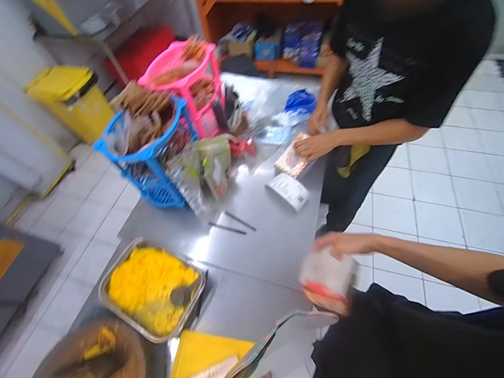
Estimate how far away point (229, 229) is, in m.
0.807
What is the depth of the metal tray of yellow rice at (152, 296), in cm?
68.5
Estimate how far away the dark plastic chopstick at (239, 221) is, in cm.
82.2
